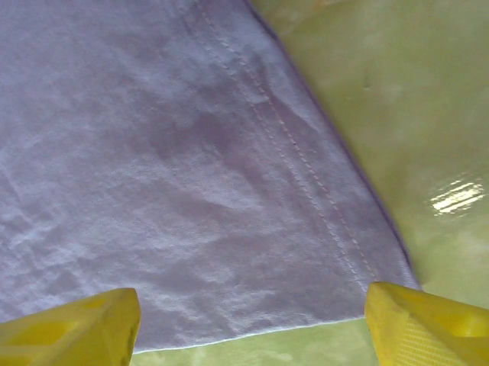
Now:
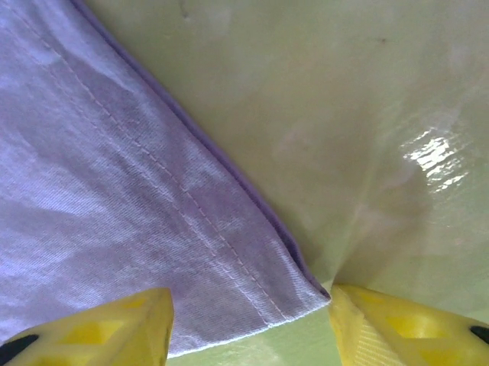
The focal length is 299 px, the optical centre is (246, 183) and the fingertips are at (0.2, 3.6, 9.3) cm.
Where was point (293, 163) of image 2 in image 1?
[419, 195]
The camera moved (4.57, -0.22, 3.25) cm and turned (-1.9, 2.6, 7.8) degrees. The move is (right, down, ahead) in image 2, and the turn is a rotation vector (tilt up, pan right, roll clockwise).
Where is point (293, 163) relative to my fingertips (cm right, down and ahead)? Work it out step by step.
Match in image 1: (419, 195)
Lens distortion: small
With the camera's turn undone = (419, 195) rotated by (1.9, -2.6, -7.8) degrees = (401, 163)
Disparity in x = 401 - 293 = 108 px
Pixels from centre = 401 - 246 = 155 px
Depth = (focal length × move right - pixels from centre × move ahead) / disparity = (299 × 4.57 - 155 × 3.25) / 108 = (1366.43 - 503.75) / 108 = 862.68 / 108 = 8.0 cm
Right of the camera = (x - centre x) × depth / focal length = (293 - 246) × 8.0 / 299 = 1.3 cm
Down from the camera = (y - centre y) × depth / focal length = (163 - 183) × 8.0 / 299 = -0.5 cm
Offset = (right, down, depth) - fingertips = (1.3, -0.5, 8.0) - (0.2, 3.6, 9.3) = (1.1, -4.1, -1.3) cm
Would the fingertips close on that exact spot? no
